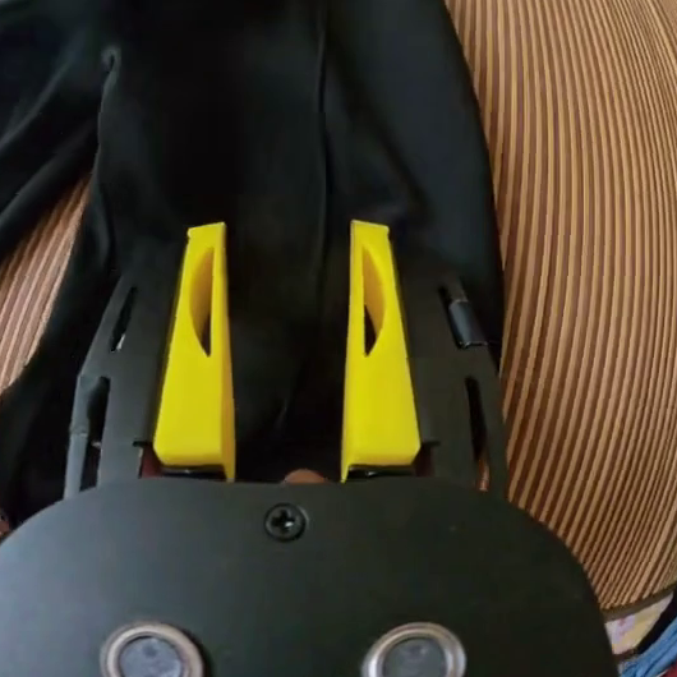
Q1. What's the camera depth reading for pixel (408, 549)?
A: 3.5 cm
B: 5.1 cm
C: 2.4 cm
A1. B

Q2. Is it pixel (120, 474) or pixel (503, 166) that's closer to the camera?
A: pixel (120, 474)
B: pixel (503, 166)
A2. A

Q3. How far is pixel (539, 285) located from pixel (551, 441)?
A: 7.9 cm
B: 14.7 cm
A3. A

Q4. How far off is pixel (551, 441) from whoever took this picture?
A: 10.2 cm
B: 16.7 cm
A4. B

